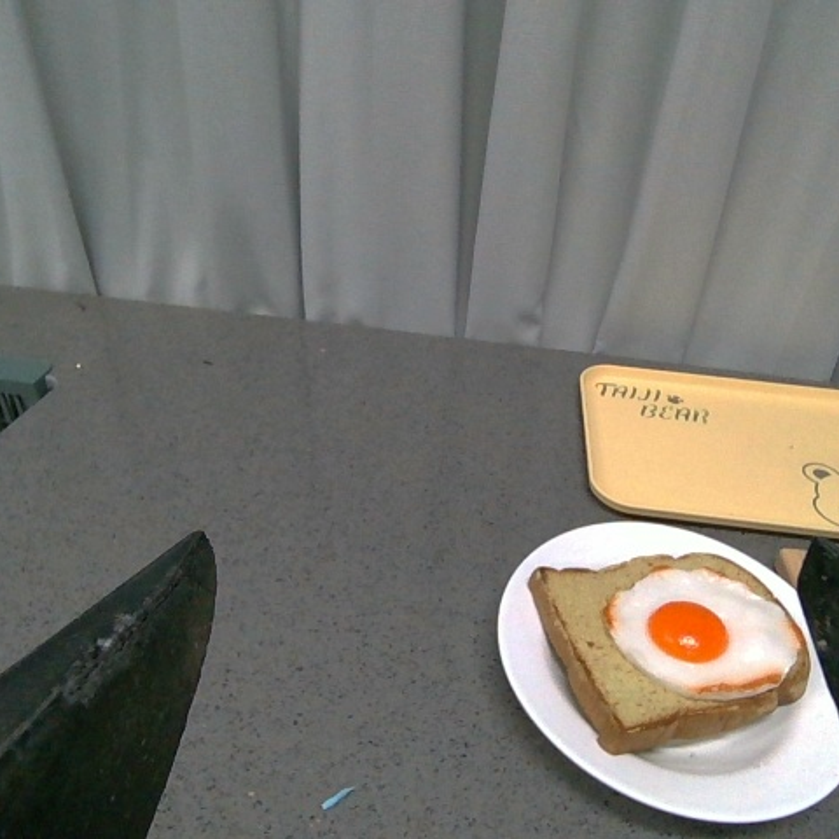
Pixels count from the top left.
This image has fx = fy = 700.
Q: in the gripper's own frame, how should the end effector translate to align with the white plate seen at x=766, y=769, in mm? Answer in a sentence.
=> That's 154 millimeters right and 253 millimeters down.
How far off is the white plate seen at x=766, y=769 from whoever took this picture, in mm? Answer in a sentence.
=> The camera is 345 millimeters from the white plate seen at x=766, y=769.
